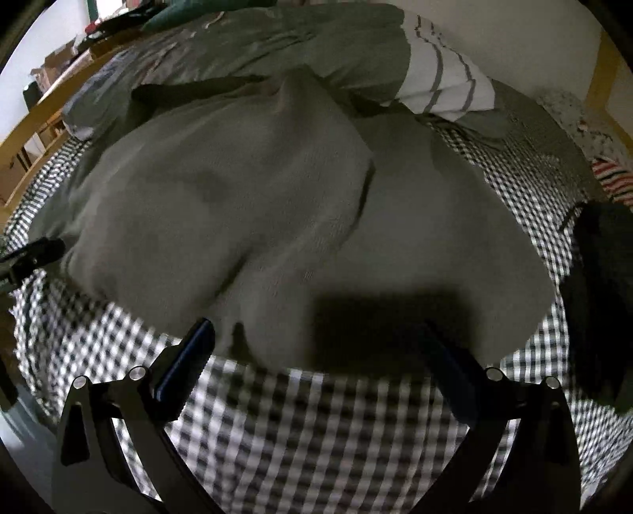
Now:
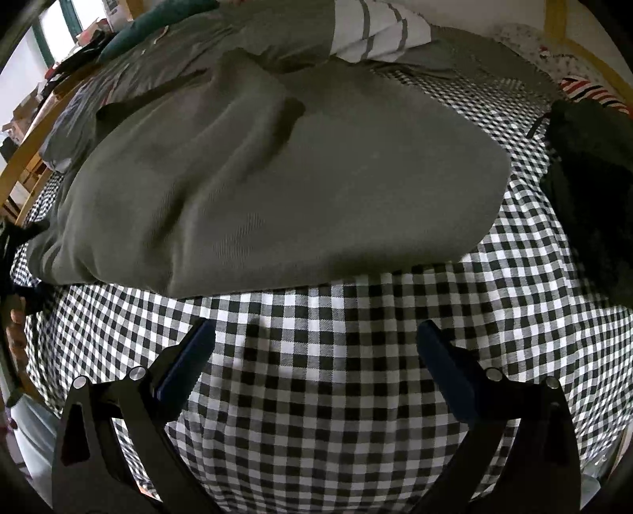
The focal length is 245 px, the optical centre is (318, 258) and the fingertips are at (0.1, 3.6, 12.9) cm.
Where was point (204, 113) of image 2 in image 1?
[273, 148]
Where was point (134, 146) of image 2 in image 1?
[182, 162]
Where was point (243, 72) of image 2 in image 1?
[315, 102]
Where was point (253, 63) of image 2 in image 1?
[324, 91]
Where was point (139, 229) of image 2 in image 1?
[188, 281]
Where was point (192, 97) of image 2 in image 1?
[255, 117]
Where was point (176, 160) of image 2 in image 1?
[239, 203]
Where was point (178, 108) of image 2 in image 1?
[239, 128]
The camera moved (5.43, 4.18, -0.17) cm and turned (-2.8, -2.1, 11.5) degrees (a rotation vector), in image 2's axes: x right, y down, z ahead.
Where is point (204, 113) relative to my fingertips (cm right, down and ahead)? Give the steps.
Match in image 1: (273, 148)
Lens distortion: too large to triangulate
Depth ≈ 16.6 cm
Right of the camera ≈ -9.7 cm
Down from the camera ≈ -12.3 cm
From the fingertips = (right, down, depth) - fingertips = (-9.7, -12.3, 16.6) - (0.1, 3.6, 12.9) = (-9.8, -15.9, 3.7) cm
Would the fingertips close on that exact spot? no
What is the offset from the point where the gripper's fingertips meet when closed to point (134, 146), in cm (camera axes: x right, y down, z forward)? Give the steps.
Match in image 1: (182, 162)
Lens distortion: too large to triangulate
Depth ≈ 15.6 cm
Right of the camera ≈ -16.5 cm
Down from the camera ≈ -10.0 cm
From the fingertips = (right, down, depth) - fingertips = (-16.5, -10.0, 15.6) - (0.1, 3.6, 12.9) = (-16.6, -13.6, 2.7) cm
Would the fingertips close on that exact spot? no
